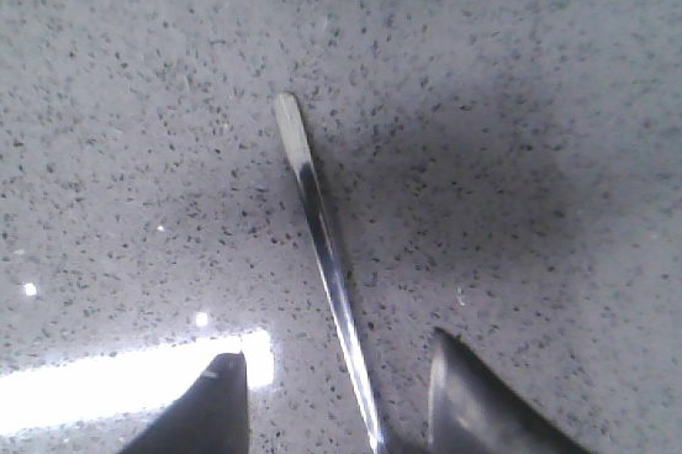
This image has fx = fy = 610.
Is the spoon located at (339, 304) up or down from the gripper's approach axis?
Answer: down
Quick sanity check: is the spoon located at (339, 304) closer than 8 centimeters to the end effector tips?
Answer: no
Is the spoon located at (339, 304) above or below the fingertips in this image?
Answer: above
